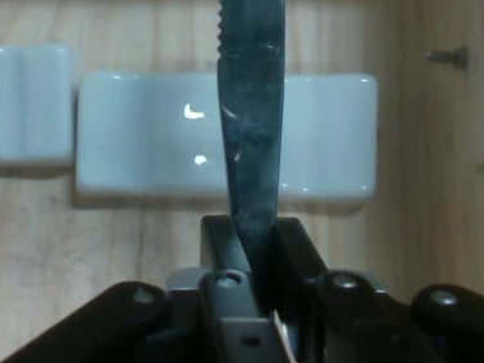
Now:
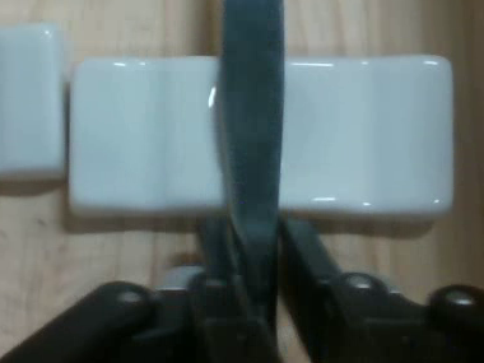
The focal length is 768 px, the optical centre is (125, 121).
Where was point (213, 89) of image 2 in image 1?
[192, 99]
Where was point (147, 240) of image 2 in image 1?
[137, 216]
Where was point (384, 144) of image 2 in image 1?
[323, 143]
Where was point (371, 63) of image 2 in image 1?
[316, 79]
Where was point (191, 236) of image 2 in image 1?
[174, 215]
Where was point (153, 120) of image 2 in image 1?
[143, 121]
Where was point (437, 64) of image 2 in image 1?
[367, 81]
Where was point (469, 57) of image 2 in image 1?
[399, 75]
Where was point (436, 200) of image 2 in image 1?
[363, 187]
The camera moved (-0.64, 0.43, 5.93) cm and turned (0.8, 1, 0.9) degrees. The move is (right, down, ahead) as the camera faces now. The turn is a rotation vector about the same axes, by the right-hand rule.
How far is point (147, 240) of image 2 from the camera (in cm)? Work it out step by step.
Match in image 1: (137, 216)
Lens distortion: small
Without the rotation = (137, 216) rotated by (-0.8, -1, -0.9) degrees = (125, 227)
Parallax in x = 125 - 147 = -22 px
Pixels from centre = 125 - 125 = 0 px
Depth = (focal length * move right - pixels from centre * move ahead) / parallax = (768 * (-0.64) - 0 * 5.93) / (-22) = (-491.52 - 0) / (-22) = -491.52 / (-22) = 22.3 cm
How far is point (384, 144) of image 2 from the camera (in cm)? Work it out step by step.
Match in image 1: (323, 143)
Lens distortion: small
Without the rotation = (323, 143) rotated by (-0.8, -1, -0.9) degrees = (309, 151)
Parallax in x = 309 - 384 = -75 px
Pixels from centre = 309 - 125 = 184 px
Depth = (focal length * move right - pixels from centre * move ahead) / parallax = (768 * (-0.64) - 184 * 5.93) / (-75) = (-491.52 - 1091.12) / (-75) = -1582.64 / (-75) = 21.1 cm
